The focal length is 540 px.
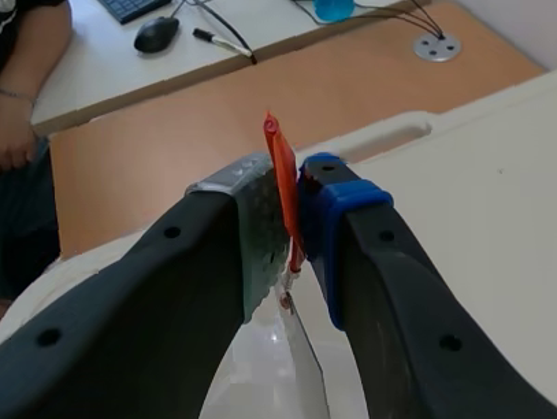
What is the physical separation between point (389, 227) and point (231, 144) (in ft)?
2.222

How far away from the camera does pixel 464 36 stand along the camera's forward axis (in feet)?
2.697

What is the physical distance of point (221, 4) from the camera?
98.9 cm

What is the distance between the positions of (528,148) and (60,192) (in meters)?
0.617

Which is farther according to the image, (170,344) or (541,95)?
(541,95)

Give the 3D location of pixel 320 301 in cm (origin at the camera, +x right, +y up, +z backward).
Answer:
(2.6, -5.4, -32.2)

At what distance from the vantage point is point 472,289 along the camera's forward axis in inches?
12.05

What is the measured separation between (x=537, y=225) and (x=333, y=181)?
0.261 m

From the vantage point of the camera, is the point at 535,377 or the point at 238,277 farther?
the point at 535,377

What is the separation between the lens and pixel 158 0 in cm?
101.1

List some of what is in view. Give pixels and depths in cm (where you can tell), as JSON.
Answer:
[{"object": "orange handle", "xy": [279, 185], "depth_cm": 12.0}, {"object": "plate", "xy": [308, 373]}]

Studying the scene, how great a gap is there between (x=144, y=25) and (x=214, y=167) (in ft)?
1.202

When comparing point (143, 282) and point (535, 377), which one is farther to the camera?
point (535, 377)

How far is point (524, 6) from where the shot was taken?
0.724 meters

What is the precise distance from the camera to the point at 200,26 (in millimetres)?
950

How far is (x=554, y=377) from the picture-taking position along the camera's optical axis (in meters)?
0.266

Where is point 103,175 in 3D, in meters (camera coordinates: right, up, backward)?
(-0.237, 0.047, -0.765)

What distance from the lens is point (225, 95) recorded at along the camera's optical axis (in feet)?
2.726
